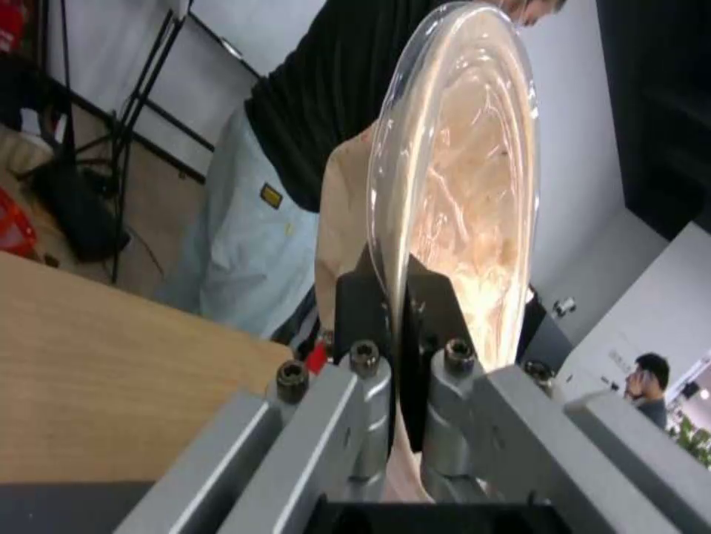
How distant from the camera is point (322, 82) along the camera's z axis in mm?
801

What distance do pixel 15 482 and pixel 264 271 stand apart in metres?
0.61

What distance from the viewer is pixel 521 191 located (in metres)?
0.20

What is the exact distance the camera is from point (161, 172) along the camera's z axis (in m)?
2.43

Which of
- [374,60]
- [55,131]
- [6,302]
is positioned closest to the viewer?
[6,302]

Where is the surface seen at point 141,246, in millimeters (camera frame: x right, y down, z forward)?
(-1135, -90, 1887)

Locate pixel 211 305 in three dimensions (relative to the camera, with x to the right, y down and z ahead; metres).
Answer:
(-0.378, 0.071, 0.942)

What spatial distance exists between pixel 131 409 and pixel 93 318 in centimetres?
11.6

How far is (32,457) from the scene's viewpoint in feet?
1.12

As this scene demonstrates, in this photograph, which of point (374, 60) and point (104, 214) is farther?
point (104, 214)

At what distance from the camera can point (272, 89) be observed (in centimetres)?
85.8

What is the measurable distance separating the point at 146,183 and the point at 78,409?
215.1 centimetres

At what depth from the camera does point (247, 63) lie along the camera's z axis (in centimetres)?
228.8

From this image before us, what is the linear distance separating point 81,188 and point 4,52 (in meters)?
0.52

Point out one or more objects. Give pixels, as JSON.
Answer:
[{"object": "bowl", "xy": [459, 185]}]

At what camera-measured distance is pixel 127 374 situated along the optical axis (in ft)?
1.53

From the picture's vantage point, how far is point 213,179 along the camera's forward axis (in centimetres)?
92.7

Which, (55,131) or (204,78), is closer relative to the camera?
(55,131)
